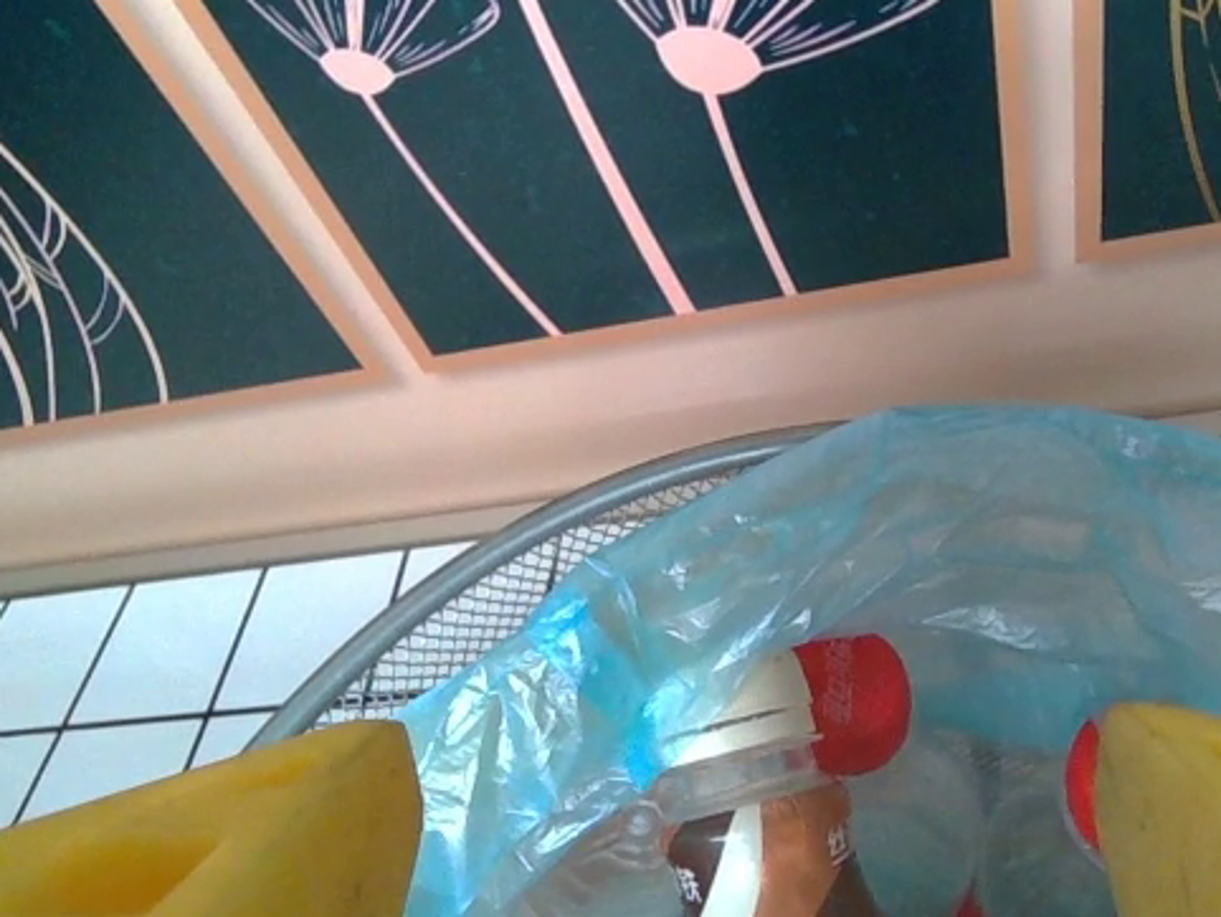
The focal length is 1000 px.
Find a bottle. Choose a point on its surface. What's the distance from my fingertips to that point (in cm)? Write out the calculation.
Where the fingertips would meet: at (751, 765), depth: about 9.3 cm
Bottle: at (784, 915), depth: about 17.4 cm
Ahead = object depth - fingertip depth = 17.4 - 9.3 = 8.1 cm
Right of the fingertips: about 0.8 cm
Down from the fingertips: about 5.7 cm
Total distance = sqrt(ahead^2 + right^2 + down^2) = sqrt(8.1^2 + 0.8^2 + 5.7^2) = 9.9 cm
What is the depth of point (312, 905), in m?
0.073
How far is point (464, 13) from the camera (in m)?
0.401
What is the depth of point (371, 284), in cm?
51.1
